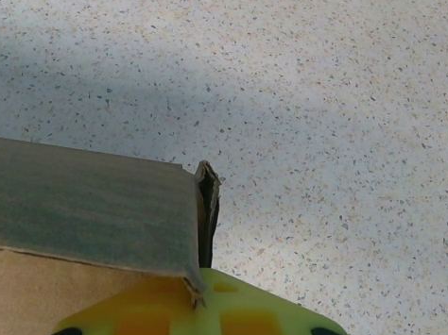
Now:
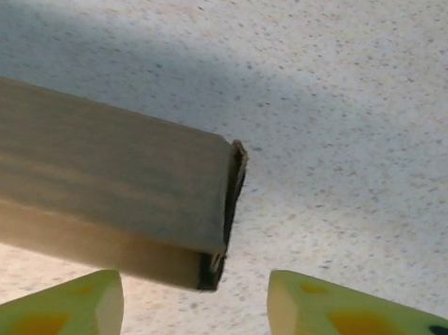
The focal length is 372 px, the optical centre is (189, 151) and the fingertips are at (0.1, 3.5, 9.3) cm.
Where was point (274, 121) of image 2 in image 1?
[237, 147]
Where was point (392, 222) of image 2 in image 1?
[364, 249]
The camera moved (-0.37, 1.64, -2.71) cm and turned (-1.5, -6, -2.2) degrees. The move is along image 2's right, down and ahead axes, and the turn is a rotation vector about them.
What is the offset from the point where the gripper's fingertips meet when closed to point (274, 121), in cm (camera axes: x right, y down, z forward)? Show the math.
Same point in image 1: (237, 147)
Lens distortion: small
Corrected for the turn = (237, 147) rotated by (1.5, 6, 2.2) degrees = (278, 140)
Parallax in y = 140 - 121 = 19 px
Pixels from centre = 140 - 151 = -11 px
Depth = (focal length * move down - pixels from centre * move ahead) / parallax = (372 * 1.64 - (-11) * (-2.71)) / 19 = (610.08 - 29.81) / 19 = 580.27 / 19 = 30.5 cm
Right of the camera = (x - centre x) * depth / focal length = (274 - 189) * 30.5 / 372 = 7.0 cm
Down from the camera = (y - centre y) * depth / focal length = (121 - 151) * 30.5 / 372 = -2.5 cm
From the fingertips = (right, down, depth) - fingertips = (7.0, -2.5, 30.5) - (0.1, 3.5, 9.3) = (6.9, -6.0, 21.2) cm
Between the fingers? no
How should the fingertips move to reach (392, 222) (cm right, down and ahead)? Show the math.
Same point in image 1: (364, 249)
Lens distortion: small
Corrected for the turn = (364, 249) rotated by (1.5, 6, 2.2) degrees = (409, 252)
Parallax in y = 252 - 222 = 30 px
Pixels from centre = 252 - 151 = 101 px
Depth = (focal length * move down - pixels from centre * move ahead) / parallax = (372 * 1.64 - 101 * (-2.71)) / 30 = (610.08 - (-273.71)) / 30 = 883.79 / 30 = 29.5 cm
Right of the camera ~ 16.3 cm
Down from the camera ~ 5.7 cm
From the fingertips = (right, down, depth) - fingertips = (16.3, 5.7, 29.5) - (0.1, 3.5, 9.3) = (16.2, 2.2, 20.2) cm
Between the fingers? no
